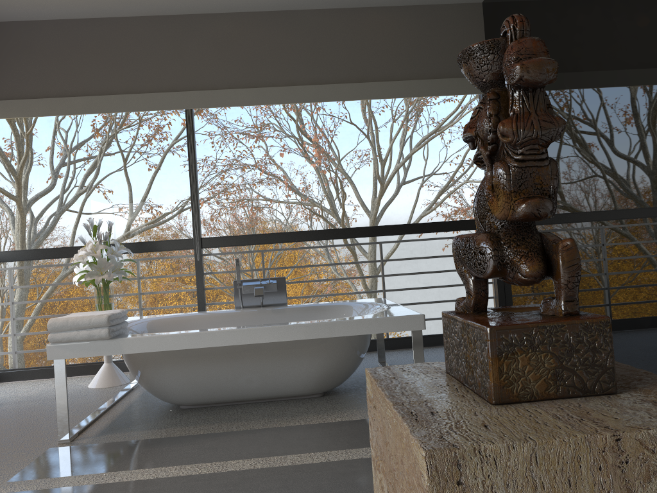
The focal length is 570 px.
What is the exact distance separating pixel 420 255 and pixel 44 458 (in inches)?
190

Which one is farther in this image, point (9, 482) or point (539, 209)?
point (9, 482)

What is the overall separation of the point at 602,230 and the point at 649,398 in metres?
3.17

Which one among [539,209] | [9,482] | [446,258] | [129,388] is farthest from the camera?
[446,258]

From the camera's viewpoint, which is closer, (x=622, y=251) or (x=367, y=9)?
(x=622, y=251)

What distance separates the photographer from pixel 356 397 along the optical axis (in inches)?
133

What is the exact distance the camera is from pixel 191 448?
2.65 meters

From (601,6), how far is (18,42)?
443cm

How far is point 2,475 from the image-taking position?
8.09 feet

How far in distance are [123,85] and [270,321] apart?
242cm

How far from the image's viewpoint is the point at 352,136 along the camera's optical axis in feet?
22.8

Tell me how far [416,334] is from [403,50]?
116 inches

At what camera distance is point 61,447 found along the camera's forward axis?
281 centimetres

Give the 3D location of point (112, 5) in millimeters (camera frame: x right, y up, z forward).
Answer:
(-1752, 1908, 4616)

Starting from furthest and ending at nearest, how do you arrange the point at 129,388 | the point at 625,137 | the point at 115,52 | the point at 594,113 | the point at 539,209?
1. the point at 115,52
2. the point at 129,388
3. the point at 594,113
4. the point at 625,137
5. the point at 539,209

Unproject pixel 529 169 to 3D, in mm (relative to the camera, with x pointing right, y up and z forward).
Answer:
(197, 70, 557)

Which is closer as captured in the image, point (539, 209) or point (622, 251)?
point (539, 209)

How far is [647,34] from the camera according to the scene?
2.86 meters

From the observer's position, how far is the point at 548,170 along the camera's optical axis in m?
0.56

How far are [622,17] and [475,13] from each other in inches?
85.8

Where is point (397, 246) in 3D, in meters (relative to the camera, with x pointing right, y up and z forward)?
(2.28, -0.18, 18.81)

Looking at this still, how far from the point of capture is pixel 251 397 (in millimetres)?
3348

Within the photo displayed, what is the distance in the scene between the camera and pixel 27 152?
14.8 meters
